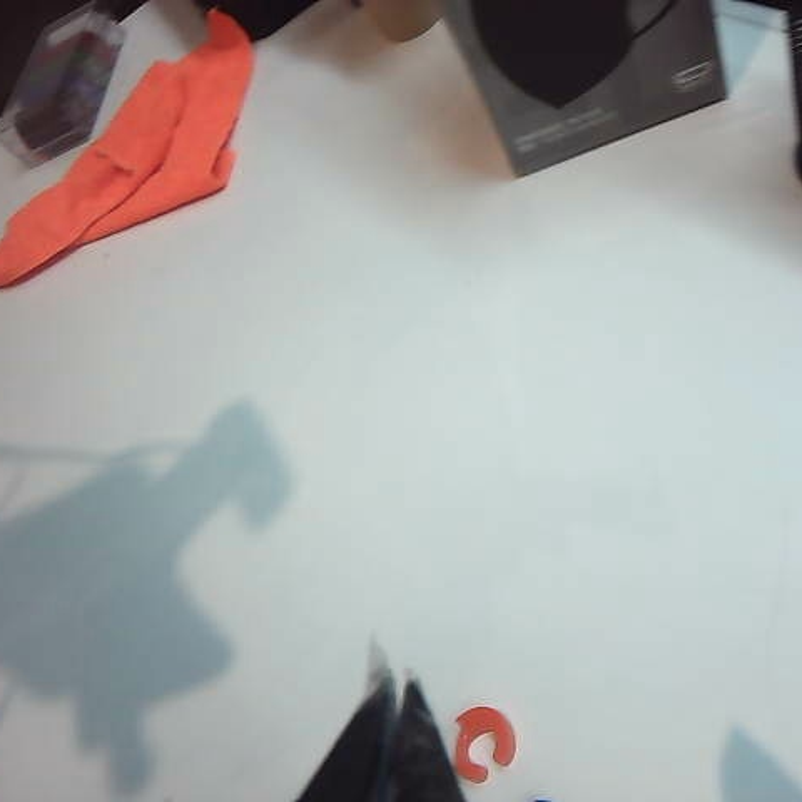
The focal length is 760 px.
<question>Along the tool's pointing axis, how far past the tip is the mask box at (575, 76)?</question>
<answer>35.6 centimetres.</answer>
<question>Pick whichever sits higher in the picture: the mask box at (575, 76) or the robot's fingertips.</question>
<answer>The mask box at (575, 76).</answer>
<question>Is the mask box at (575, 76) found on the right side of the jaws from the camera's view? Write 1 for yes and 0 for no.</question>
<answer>1</answer>
